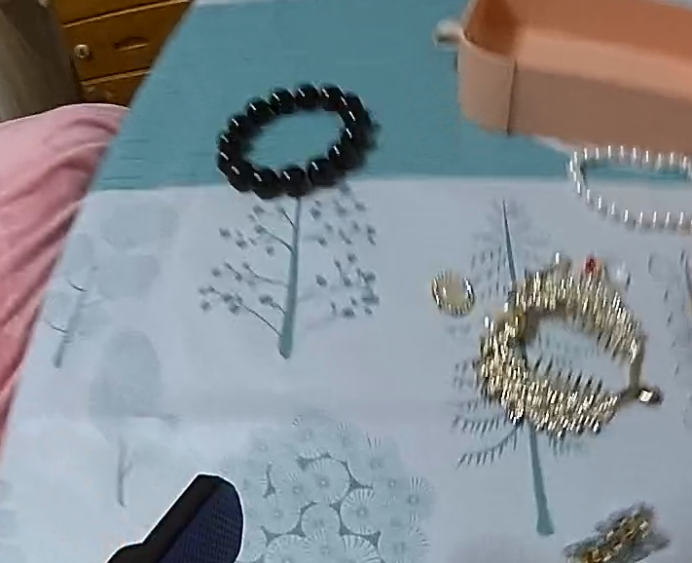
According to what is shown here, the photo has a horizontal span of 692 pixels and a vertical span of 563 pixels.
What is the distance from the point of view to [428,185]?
305 mm

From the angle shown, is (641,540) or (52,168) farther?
(52,168)

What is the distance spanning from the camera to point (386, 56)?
38.7 centimetres

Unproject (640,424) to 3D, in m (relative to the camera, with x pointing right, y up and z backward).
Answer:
(0.114, -0.056, -0.210)

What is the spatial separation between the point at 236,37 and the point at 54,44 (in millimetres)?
1071

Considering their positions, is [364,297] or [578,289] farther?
[364,297]

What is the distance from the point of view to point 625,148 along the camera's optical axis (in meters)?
0.30

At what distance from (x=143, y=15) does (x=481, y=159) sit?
3.575ft

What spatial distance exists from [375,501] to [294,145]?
0.21 metres

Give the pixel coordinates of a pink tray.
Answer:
(605, 66)

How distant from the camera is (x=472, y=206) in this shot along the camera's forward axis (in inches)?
11.48

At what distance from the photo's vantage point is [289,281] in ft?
0.91

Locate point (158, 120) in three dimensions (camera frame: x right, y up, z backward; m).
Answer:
(-0.128, 0.105, -0.374)

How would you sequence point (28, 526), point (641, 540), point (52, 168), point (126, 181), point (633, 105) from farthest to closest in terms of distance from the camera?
point (52, 168)
point (126, 181)
point (633, 105)
point (28, 526)
point (641, 540)

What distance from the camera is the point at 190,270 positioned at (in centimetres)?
29.0

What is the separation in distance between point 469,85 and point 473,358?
0.525 ft

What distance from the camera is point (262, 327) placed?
26.3 centimetres

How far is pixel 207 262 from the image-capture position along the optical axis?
0.29 metres
